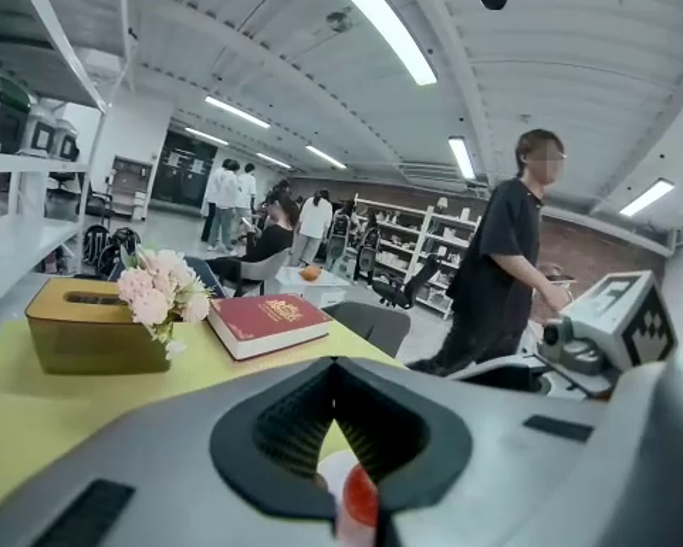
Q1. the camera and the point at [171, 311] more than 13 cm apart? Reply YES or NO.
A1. YES

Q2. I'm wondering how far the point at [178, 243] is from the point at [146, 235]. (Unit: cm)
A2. Roughly 59.1 cm.

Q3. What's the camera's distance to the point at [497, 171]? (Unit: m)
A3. Roughly 3.089 m.

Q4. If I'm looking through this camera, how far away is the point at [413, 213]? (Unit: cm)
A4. The depth is 441.3 cm.

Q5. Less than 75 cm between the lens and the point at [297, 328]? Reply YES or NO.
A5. YES

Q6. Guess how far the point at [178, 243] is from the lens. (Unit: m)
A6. That's 3.108 m.

